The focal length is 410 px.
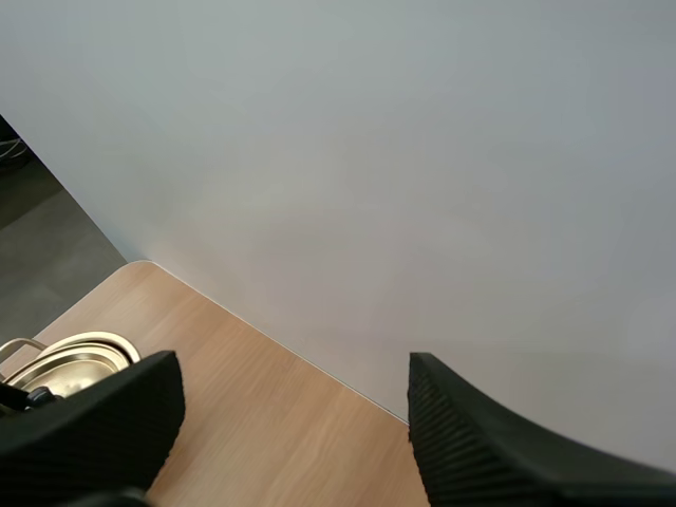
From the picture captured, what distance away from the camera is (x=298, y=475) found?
44.0 cm

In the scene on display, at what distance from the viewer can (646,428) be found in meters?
0.22

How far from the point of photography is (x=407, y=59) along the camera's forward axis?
0.533ft

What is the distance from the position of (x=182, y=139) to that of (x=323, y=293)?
165mm

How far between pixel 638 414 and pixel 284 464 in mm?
351

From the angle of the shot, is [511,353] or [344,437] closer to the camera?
[511,353]

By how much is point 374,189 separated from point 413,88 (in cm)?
6.5

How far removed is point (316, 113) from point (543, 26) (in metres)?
0.11

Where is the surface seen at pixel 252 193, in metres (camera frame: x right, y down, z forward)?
(-0.065, -0.048, 0.305)

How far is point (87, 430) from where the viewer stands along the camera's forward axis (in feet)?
0.24

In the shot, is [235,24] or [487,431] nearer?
[487,431]

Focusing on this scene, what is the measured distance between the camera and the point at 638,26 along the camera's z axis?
11.6 cm

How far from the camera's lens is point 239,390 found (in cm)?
51.0

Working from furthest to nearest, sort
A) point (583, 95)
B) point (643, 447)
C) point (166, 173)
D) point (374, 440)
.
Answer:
point (374, 440), point (166, 173), point (643, 447), point (583, 95)

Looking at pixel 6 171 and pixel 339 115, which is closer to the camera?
pixel 339 115

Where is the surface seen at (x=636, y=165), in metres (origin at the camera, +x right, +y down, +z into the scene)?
(0.102, -0.032, 0.139)

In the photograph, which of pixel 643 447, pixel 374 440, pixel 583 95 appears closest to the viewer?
pixel 583 95

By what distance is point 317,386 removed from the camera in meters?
0.51

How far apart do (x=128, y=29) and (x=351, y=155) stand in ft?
0.55

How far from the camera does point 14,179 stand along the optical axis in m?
2.16

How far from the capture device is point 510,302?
22.1 centimetres

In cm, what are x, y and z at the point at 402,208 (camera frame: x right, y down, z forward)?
(3.4, -2.7, 22.2)

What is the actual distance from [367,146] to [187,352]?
0.45 metres
